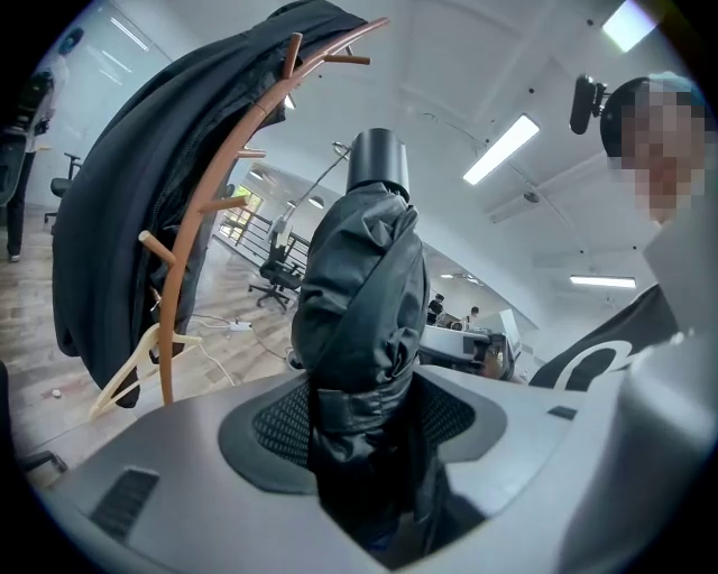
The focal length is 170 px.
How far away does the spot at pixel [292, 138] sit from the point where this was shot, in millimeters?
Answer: The spot at pixel [292, 138] appears at a camera distance of 2962 millimeters.
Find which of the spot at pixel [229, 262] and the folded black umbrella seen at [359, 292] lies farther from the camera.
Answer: Of the spot at pixel [229, 262] and the folded black umbrella seen at [359, 292], the one sitting further away is the spot at pixel [229, 262].
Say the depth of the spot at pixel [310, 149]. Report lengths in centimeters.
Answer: The camera sees the spot at pixel [310, 149] at a depth of 302.2 centimeters.
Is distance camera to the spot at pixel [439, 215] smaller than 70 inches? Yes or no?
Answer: no
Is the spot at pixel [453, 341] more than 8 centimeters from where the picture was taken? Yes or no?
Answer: yes
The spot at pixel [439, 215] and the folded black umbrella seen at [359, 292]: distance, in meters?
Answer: Straight-line distance, the spot at pixel [439, 215] to the folded black umbrella seen at [359, 292]: 3.746 meters.
